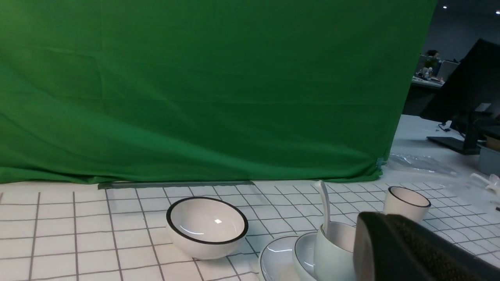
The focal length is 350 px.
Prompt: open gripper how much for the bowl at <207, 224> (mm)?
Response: 107

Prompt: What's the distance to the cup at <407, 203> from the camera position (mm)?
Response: 641

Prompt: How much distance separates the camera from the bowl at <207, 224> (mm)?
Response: 514

